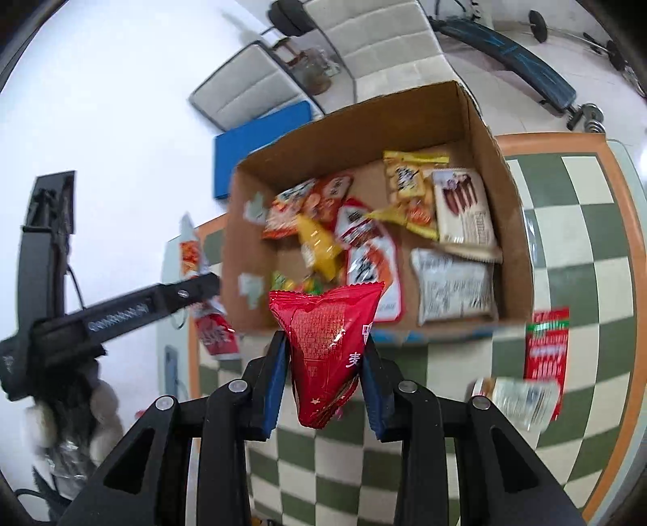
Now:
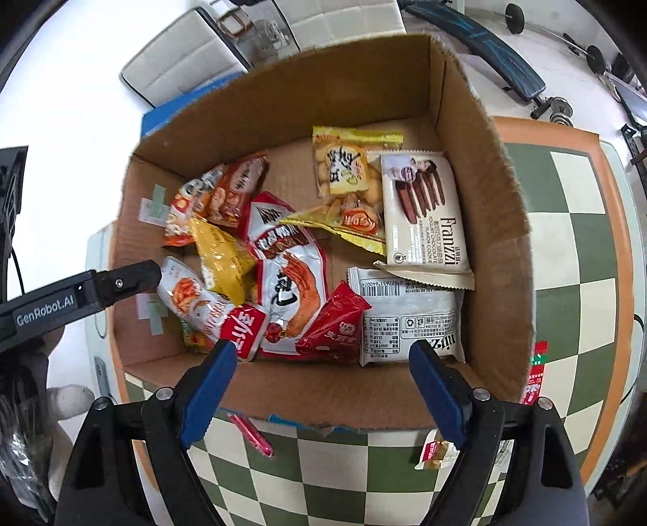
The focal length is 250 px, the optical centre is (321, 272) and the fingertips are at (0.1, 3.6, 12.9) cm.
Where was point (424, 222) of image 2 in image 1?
[464, 215]
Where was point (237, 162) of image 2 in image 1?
[328, 177]
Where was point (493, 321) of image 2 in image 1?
[513, 284]
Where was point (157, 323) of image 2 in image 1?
[253, 300]
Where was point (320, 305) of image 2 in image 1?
[393, 279]
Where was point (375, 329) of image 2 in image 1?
[431, 293]
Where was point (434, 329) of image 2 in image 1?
[473, 290]
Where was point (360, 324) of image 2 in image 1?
[420, 290]
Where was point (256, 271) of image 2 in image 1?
[344, 257]
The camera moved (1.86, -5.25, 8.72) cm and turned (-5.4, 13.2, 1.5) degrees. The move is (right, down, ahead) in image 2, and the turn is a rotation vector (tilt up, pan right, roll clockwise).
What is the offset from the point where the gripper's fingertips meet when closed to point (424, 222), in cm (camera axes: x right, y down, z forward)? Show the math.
Same point in image 1: (464, 215)
Lens distortion: too large to triangulate
Depth: about 18.3 cm
Right of the camera: about 8.2 cm
Down from the camera: about -3.9 cm
Offset = (right, down, depth) - fingertips = (8.2, -3.9, 18.3) - (0.1, 3.6, 12.9) = (8.1, -7.5, 5.4) cm
Between the fingers? no
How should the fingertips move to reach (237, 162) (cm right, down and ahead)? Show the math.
Same point in image 1: (328, 177)
Lens distortion: too large to triangulate
Depth: about 29.0 cm
Right of the camera: about -10.8 cm
Down from the camera: about -14.2 cm
Offset = (right, down, depth) - fingertips = (-10.8, -14.2, 29.0) - (0.1, 3.6, 12.9) = (-10.9, -17.8, 16.1) cm
Between the fingers? no
